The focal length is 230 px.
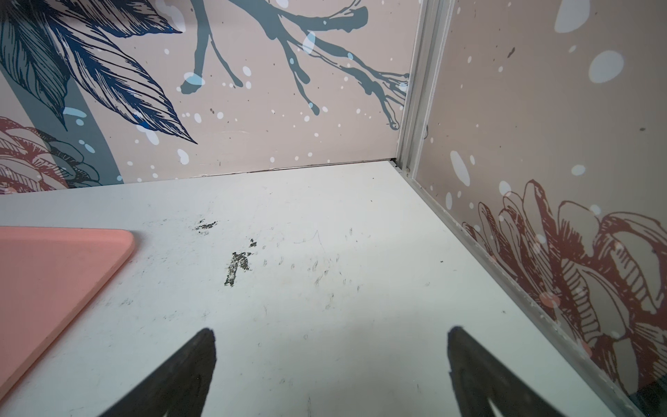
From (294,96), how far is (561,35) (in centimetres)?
36.3

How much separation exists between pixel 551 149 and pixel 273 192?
36.4cm

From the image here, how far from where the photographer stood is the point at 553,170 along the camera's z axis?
0.249 m

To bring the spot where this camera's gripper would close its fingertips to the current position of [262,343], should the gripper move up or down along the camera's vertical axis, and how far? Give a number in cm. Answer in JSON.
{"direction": "down", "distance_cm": 6.3}

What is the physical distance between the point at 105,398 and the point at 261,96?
40.9 centimetres

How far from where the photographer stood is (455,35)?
0.366 metres

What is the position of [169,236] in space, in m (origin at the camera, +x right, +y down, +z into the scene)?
(-0.215, 0.038, 0.307)

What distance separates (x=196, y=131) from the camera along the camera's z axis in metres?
0.431

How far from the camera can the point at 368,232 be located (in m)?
0.320

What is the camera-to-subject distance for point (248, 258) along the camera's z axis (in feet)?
0.924

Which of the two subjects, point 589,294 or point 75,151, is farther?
point 75,151

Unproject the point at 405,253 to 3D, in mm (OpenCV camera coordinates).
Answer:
(91, 57, 292)

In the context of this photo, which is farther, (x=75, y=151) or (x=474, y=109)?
(x=75, y=151)

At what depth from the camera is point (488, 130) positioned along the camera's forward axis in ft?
1.064

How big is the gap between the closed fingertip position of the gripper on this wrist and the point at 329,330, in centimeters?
13.4

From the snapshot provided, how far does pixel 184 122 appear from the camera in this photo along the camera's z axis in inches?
16.57

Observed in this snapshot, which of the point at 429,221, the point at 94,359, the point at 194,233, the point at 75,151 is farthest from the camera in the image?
the point at 75,151

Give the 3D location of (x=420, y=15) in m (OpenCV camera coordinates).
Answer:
(0.150, -0.305, 0.401)

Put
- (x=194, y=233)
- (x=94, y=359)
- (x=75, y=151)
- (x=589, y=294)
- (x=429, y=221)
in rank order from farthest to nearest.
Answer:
(x=75, y=151)
(x=429, y=221)
(x=194, y=233)
(x=589, y=294)
(x=94, y=359)

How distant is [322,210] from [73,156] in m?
0.446

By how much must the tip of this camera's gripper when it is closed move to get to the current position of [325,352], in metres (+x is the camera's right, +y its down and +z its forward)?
(-0.005, 0.068, 0.106)

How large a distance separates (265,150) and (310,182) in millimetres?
127

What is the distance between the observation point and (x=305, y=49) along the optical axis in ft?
1.320

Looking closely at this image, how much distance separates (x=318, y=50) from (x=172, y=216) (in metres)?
0.346

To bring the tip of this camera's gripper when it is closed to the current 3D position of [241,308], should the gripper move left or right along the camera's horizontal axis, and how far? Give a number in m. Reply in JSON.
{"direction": "left", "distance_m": 0.088}

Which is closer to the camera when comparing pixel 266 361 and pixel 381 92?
pixel 266 361

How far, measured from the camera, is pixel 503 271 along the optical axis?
329 millimetres
